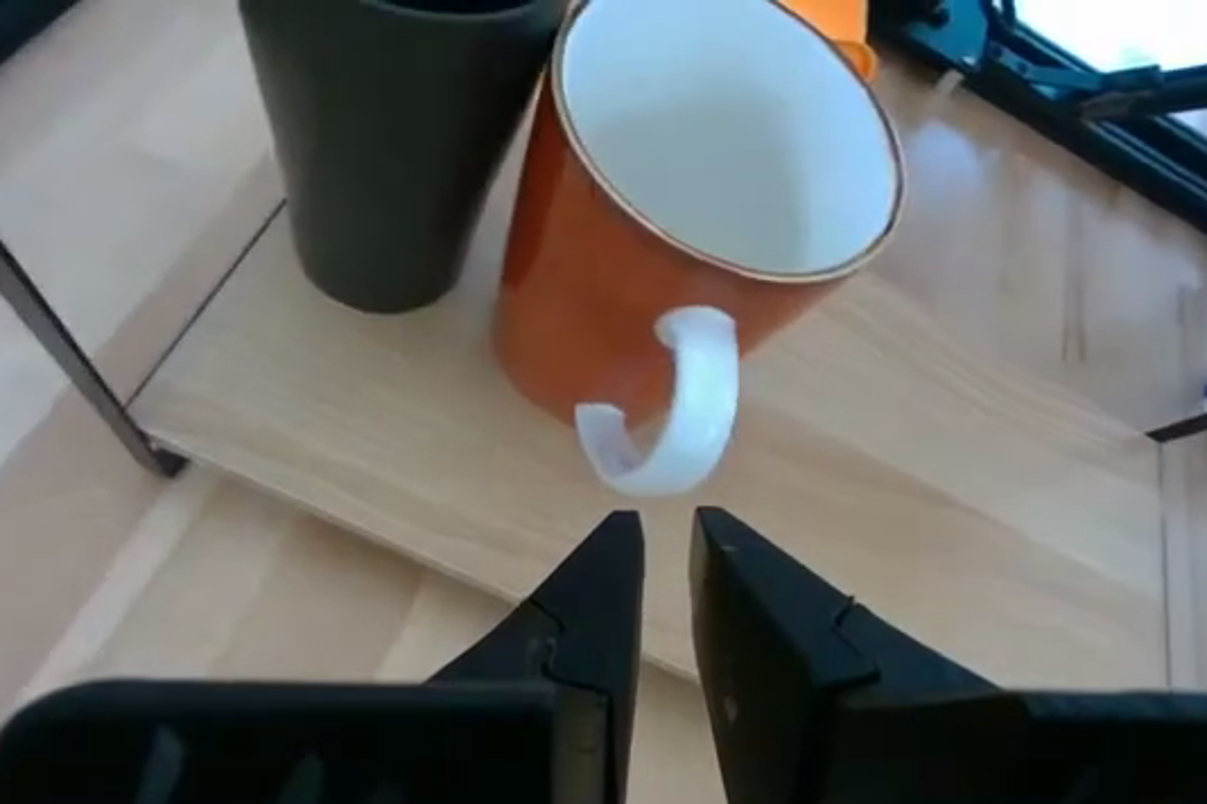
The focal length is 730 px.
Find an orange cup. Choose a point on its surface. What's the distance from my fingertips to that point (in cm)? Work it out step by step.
Where the fingertips would meet: pixel (669, 542), depth ≈ 11.0 cm
Orange cup: pixel (643, 267), depth ≈ 16.4 cm
Ahead = object depth - fingertip depth = 16.4 - 11.0 = 5.4 cm
Right of the fingertips ≈ -0.1 cm
Down from the fingertips ≈ -5.2 cm
Straight-line distance = √(ahead² + right² + down²) = √(5.4² + (-0.1)² + (-5.2)²) = 7.5 cm
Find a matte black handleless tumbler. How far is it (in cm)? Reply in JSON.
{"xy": [396, 77], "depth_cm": 15.0}
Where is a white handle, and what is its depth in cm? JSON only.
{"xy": [692, 328], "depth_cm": 16.6}
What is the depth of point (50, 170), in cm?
28.3
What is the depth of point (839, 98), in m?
0.20
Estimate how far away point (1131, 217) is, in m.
0.52
